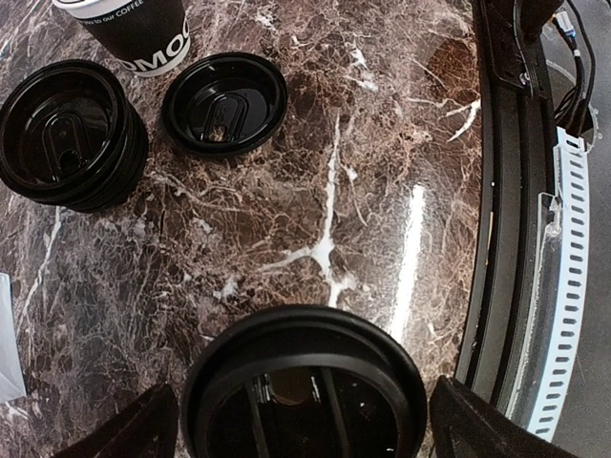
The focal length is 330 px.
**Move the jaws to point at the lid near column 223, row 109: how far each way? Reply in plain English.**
Roughly 5.7 centimetres to the left and 7.7 centimetres up.

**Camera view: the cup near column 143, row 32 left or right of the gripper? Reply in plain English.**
That's left.

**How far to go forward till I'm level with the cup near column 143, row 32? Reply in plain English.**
15.9 centimetres or so.

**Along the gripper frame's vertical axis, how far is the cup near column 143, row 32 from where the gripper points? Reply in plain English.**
The up/down move of the end effector in its own frame that lines it up with the cup near column 143, row 32 is 13.8 centimetres up.

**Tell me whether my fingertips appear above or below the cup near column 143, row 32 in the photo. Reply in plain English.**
The fingertips appear below the cup near column 143, row 32 in the photo.

